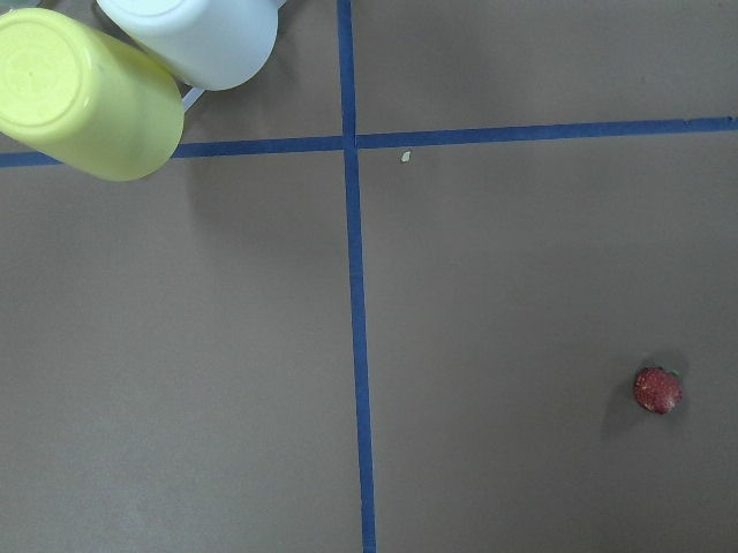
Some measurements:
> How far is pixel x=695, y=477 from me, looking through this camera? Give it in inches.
That's 15 in.
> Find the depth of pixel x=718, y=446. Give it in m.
Roughly 0.39 m.
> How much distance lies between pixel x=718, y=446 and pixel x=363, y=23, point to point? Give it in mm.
About 393 mm.
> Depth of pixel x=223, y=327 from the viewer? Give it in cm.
The depth is 39 cm.
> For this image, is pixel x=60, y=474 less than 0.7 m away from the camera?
Yes.
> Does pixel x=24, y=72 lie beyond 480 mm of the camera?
No.
